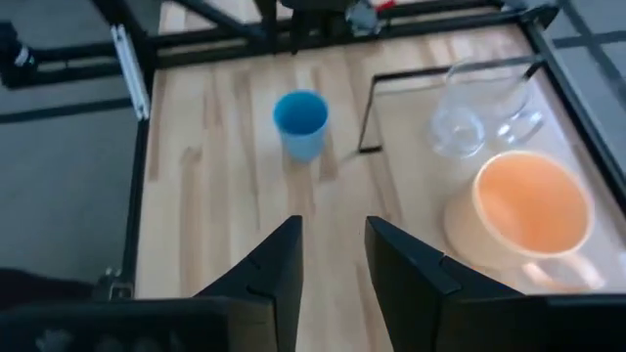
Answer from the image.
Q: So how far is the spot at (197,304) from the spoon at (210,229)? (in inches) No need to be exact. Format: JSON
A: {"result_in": null}
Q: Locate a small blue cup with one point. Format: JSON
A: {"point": [300, 123]}
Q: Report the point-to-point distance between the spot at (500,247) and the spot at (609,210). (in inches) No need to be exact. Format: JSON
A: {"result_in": 15}
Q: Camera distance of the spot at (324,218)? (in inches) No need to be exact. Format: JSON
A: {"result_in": 19}
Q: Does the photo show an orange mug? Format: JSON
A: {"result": true}
